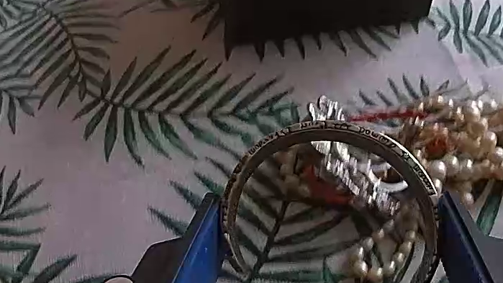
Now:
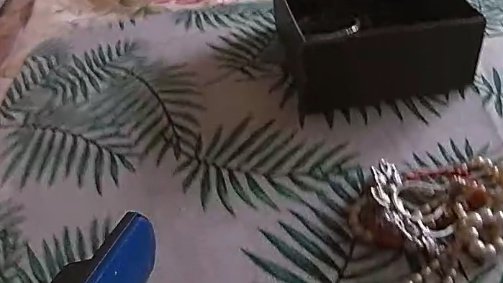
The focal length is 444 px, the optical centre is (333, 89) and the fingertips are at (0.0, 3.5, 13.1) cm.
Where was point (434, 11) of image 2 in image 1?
out of view
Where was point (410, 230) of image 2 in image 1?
[357, 183]
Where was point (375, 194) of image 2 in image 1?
[312, 139]
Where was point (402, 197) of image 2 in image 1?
[347, 143]
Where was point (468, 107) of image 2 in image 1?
[422, 41]
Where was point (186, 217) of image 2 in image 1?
[86, 169]
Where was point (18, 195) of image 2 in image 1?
out of view
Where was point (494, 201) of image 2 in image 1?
[458, 149]
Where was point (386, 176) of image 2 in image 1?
[326, 115]
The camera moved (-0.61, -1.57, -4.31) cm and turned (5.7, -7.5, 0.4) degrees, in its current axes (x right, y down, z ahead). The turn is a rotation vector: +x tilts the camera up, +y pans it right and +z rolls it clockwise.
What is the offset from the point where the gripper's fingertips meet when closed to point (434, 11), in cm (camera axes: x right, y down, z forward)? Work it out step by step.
Match in image 1: out of view, so can't triangulate
Depth by eye ≈ 34.8 cm
Right of the camera ≈ 8.1 cm
Down from the camera ≈ -6.3 cm
Offset = (right, down, depth) - fingertips = (8.1, -6.3, 34.8) - (0.0, 3.5, 13.1) = (8.1, -9.8, 21.7) cm
Would the fingertips close on that exact spot? no
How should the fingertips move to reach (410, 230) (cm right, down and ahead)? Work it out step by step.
Match in image 1: (357, 183)
Lens distortion: small
Without the rotation = (357, 183) rotated by (-5.7, 7.5, -0.4) degrees = (418, 232)
Parallax in x = 418 - 410 = 8 px, too small to triangulate
Depth by eye ≈ 20.7 cm
Right of the camera ≈ 3.8 cm
Down from the camera ≈ 6.9 cm
Offset = (right, down, depth) - fingertips = (3.8, 6.9, 20.7) - (0.0, 3.5, 13.1) = (3.8, 3.4, 7.6) cm
Would the fingertips close on that exact spot? no
